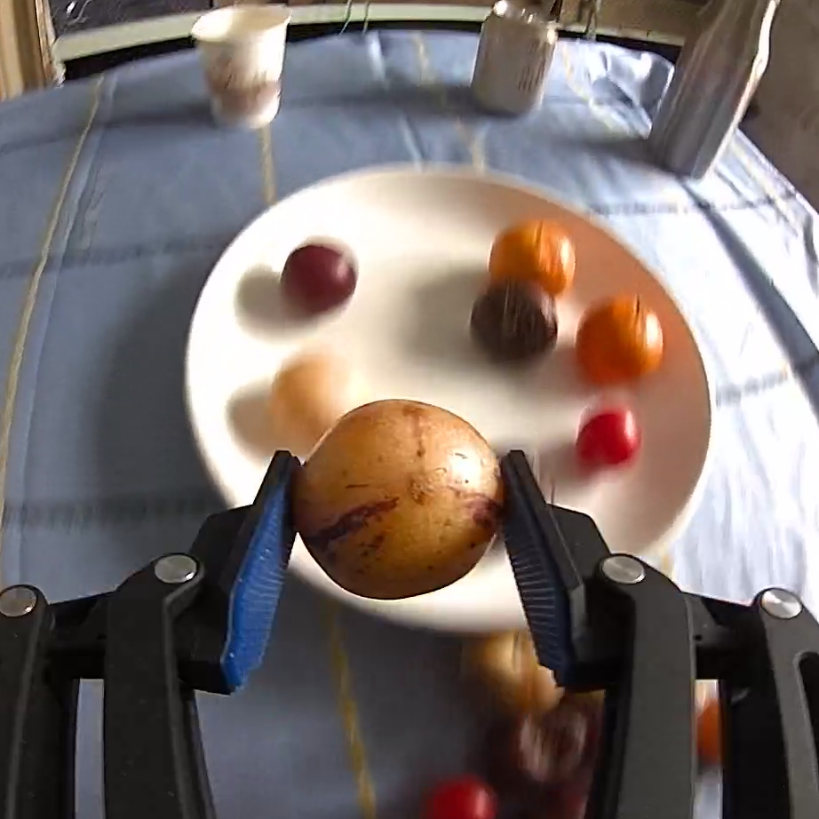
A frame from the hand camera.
Prompt: Which is narrower in reality: the red tomato at [609, 437] or the paper cup?
Response: red tomato

Prompt: In camera depth, does carrying the paper cup to the red tomato at [609, 437] take it farther from the lens or closer to the lens?
Response: closer

Prompt: To put the paper cup at the tan round fruit at [397, 501], which way in the frame must it move? Answer with up or down.
Response: down

Prompt: Horizontal direction for moving the white plate at [417, 233] to the paper cup? (left/right)
Response: left

Prompt: If the white plate at [417, 233] marks the destination, how far should the red tomato at [609, 437] travel left/right, up/down and forward/back as the camera sees it? Measure in mm. Count right and up and forward as positive.
Response: [-82, 105, 96]

Prompt: Hey, quick question: would the tan round fruit at [397, 501] be narrow enough for the gripper if the fingers open to 70 mm?
Response: yes

Prompt: From the camera's viewpoint, does the white plate at [417, 233] sit closer or farther than the tan round fruit at [397, 501]?
Response: farther

